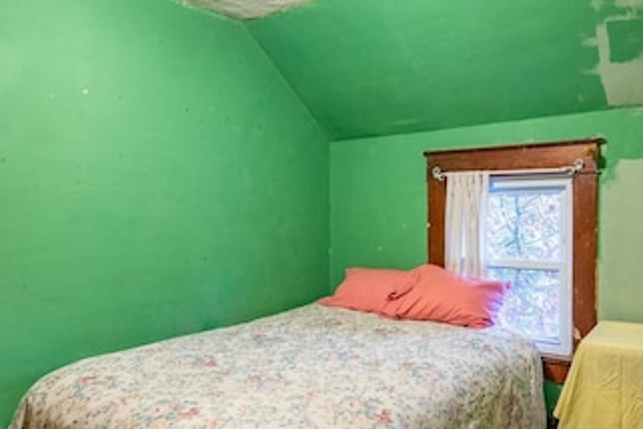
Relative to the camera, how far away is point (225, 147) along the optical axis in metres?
3.05

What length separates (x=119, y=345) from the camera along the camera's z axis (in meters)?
2.51

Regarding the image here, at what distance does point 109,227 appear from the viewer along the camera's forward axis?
98.4 inches

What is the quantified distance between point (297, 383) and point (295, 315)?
122 centimetres

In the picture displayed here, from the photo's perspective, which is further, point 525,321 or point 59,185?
point 525,321

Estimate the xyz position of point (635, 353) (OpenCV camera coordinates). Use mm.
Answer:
(1336, 592, 2213)

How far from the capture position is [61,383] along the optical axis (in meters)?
1.96

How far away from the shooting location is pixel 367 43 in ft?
9.54

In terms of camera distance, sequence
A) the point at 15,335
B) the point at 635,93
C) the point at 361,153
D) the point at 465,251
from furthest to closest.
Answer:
the point at 361,153 > the point at 465,251 > the point at 635,93 > the point at 15,335

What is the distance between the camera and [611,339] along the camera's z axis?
2.36 meters

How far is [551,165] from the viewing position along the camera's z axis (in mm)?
2867

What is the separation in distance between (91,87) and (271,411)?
1.69m

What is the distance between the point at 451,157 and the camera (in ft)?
10.6

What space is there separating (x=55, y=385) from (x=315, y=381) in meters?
0.96

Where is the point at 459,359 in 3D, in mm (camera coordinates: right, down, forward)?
(583, 612, 2208)

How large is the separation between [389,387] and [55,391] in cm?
121

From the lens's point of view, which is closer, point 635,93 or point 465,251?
point 635,93

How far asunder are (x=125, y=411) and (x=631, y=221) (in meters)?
2.48

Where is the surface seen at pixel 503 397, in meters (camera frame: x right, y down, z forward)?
(0.80, 0.81, 2.30)

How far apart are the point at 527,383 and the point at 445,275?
74 cm

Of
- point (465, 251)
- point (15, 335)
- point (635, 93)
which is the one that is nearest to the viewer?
point (15, 335)

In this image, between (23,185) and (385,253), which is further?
(385,253)

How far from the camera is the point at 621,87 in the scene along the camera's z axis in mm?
2591
